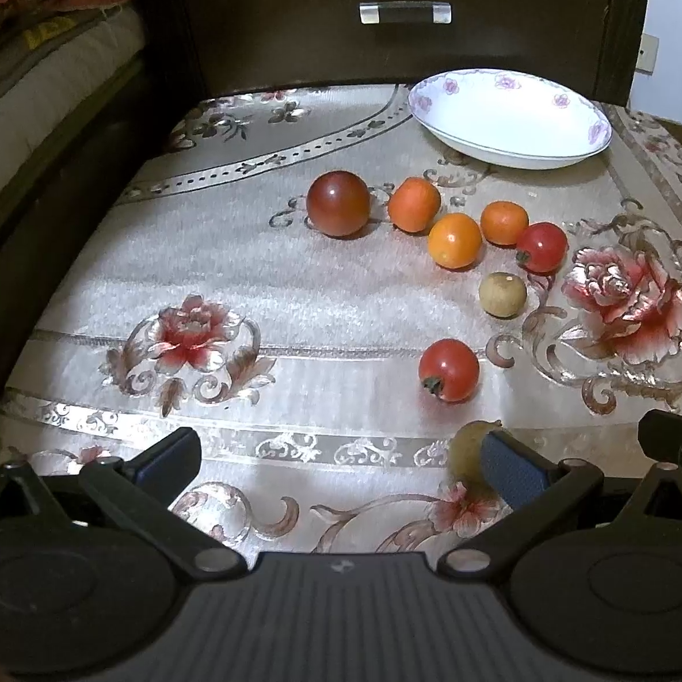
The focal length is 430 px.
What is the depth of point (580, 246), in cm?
24.6
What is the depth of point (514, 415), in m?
0.186
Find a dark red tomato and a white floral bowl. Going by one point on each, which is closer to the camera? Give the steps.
Dark red tomato: at (447, 371), depth ≈ 18.0 cm
White floral bowl: at (514, 119), depth ≈ 33.9 cm
Comparison: 18.0 < 33.9
Closer to the camera: dark red tomato
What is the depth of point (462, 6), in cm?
32.0
